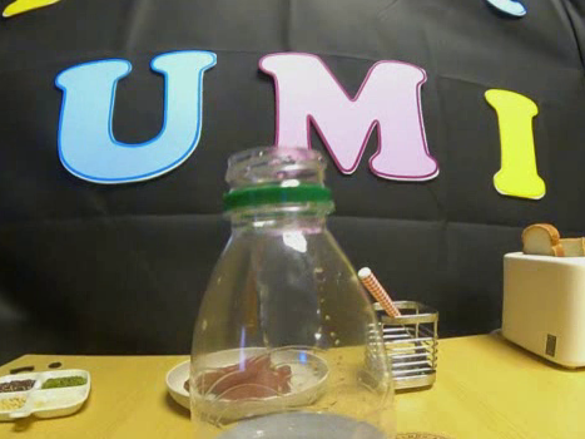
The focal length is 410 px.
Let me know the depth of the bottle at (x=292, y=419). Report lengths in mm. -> 100
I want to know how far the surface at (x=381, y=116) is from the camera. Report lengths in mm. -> 778
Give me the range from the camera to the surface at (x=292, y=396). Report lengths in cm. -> 10.2
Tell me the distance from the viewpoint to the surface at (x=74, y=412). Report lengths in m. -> 0.361
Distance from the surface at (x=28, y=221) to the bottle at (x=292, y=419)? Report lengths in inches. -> 28.6
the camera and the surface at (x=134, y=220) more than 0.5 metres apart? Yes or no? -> Yes
